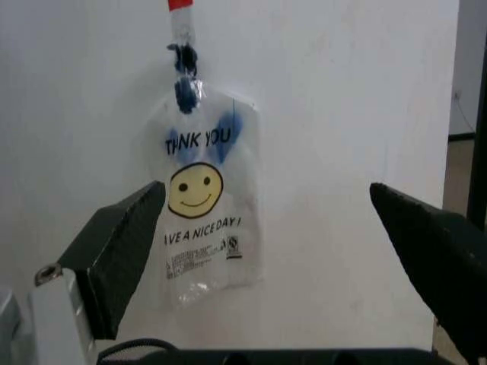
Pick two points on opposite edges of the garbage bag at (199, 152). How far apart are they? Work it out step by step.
Actual size ≈ 24.5 cm
Opposite edges: (149, 153), (258, 152)
Size in pixels = √((258 − 149)² + (153 − 152)²) = 109 px
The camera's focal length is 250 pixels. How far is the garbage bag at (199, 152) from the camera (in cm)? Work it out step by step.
Depth = focal length × actual size / size in pixels = 250 × 24.5 / 109 = 56.2 cm
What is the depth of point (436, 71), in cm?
47.6
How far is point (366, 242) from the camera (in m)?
0.555
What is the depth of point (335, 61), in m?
0.490
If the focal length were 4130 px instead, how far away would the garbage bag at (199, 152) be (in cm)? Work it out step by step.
Depth = focal length × actual size / size in pixels = 4130 × 24.5 / 109 = 928.3 cm
